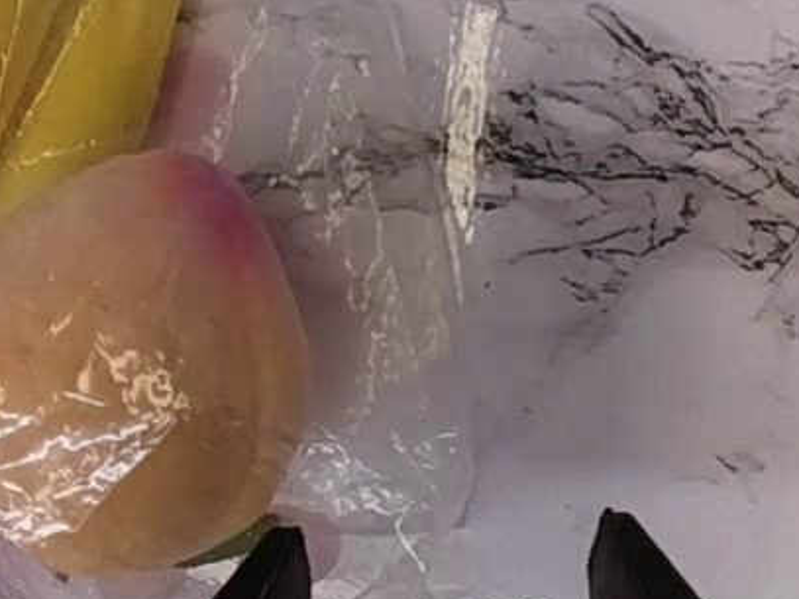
lateral correction for the banana at x=89, y=95:
Left 0.08 metres.
the banana at x=89, y=95 depth from viewpoint:
0.13 metres.
